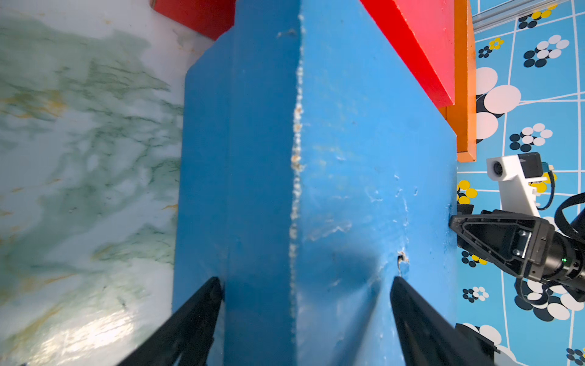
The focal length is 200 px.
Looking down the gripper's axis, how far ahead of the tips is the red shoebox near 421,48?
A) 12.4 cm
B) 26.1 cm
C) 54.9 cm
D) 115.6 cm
A) 12.4 cm
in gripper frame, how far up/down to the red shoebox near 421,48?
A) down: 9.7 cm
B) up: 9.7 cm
B) up: 9.7 cm
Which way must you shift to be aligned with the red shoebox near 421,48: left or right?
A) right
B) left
A) right
